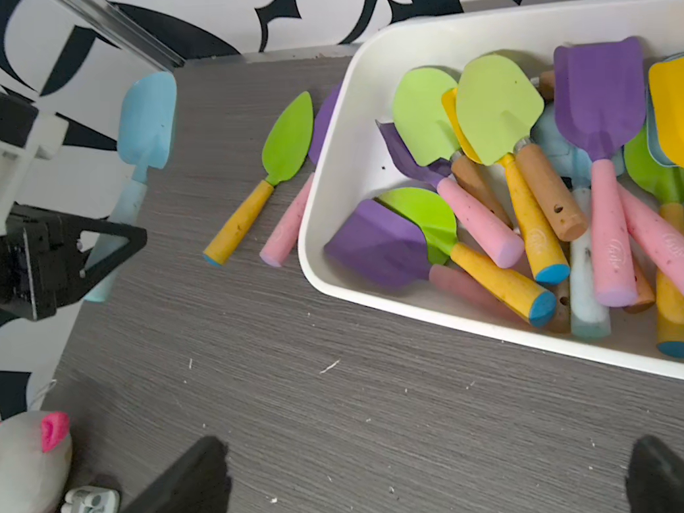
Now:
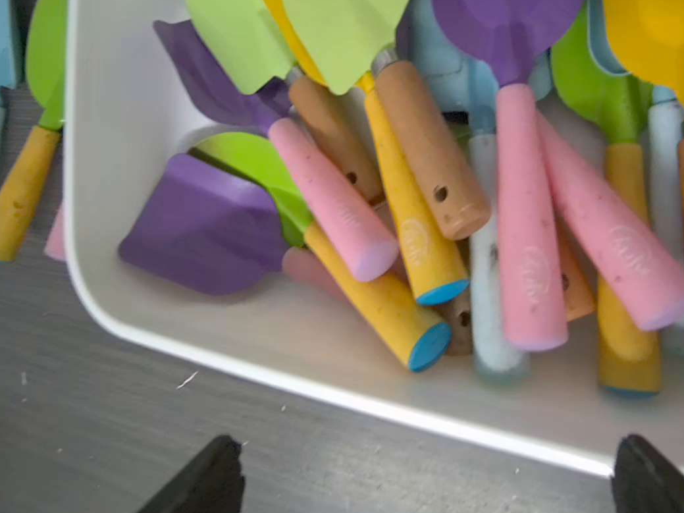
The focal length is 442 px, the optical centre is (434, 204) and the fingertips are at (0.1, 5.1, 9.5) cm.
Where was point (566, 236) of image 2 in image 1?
[635, 244]
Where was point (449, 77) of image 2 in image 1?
[561, 156]
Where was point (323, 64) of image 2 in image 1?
[479, 148]
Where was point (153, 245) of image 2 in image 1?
[344, 251]
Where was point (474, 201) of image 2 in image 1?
[578, 214]
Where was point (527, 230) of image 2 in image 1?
[611, 231]
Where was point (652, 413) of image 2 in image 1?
out of view
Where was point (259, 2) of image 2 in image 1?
[442, 115]
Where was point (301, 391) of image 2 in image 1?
[457, 326]
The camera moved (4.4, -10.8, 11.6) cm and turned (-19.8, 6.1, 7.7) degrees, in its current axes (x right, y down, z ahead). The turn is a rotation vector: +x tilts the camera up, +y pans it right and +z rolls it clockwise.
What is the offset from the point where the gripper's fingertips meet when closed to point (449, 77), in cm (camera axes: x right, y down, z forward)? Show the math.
Match in image 1: (561, 156)
Lens distortion: small
Corrected for the turn = (561, 156) rotated by (19.8, -6.1, -7.7) degrees = (503, -23)
Shift in y = -23 − 77 = -100 px
Pixels from centre = -23 − 204 = -227 px
Depth = (focal length × move down − pixels from centre × move ahead) / shift = (442 × (-10.8) − (-227) × 11.6) / (-100) = (-4773.6 − (-2633.2)) / (-100) = -2140.4 / (-100) = 21.4 cm
Right of the camera ≈ 0.7 cm
Down from the camera ≈ -5.7 cm
From the fingertips = (right, down, depth) − fingertips = (0.7, -5.7, 21.4) − (0.1, 5.1, 9.5) = (0.6, -10.8, 11.9) cm
Between the fingers? no
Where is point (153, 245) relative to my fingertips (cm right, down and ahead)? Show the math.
Match in image 1: (344, 251)
Lens distortion: small
Corrected for the turn = (344, 251) rotated by (19.8, -6.1, -7.7) degrees = (288, 111)
Shift in x = 288 − 153 = 135 px
Pixels from centre = 288 − 434 = -146 px
Depth = (focal length × move right − pixels from centre × move ahead) / shift = (442 × 4.4 − (-146) × 11.6) / 135 = (1944.8 − (-1693.6)) / 135 = 3638.4 / 135 = 27.0 cm
Right of the camera ≈ -17.2 cm
Down from the camera ≈ 2.3 cm
From the fingertips = (right, down, depth) − fingertips = (-17.2, 2.3, 27.0) − (0.1, 5.1, 9.5) = (-17.3, -2.8, 17.5) cm
Between the fingers? no
